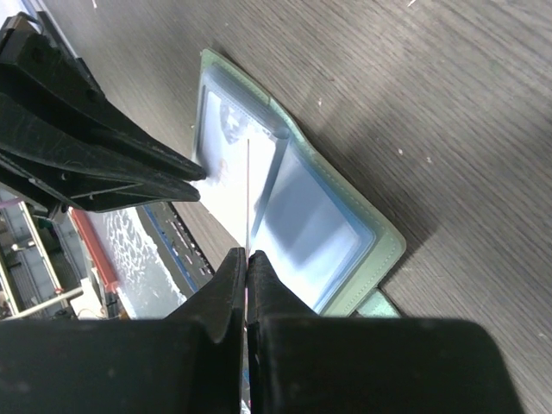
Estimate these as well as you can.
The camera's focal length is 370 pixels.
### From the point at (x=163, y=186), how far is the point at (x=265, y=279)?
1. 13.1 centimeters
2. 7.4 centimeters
1

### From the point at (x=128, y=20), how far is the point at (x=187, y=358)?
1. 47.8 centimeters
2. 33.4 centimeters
2

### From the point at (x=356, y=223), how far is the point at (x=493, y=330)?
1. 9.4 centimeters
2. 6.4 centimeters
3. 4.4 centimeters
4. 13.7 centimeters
2

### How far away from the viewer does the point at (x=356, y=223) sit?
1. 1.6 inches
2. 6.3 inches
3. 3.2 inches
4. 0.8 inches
2

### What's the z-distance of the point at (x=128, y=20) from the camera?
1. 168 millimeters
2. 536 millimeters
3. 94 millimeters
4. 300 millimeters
4

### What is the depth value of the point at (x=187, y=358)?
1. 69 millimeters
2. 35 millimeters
2

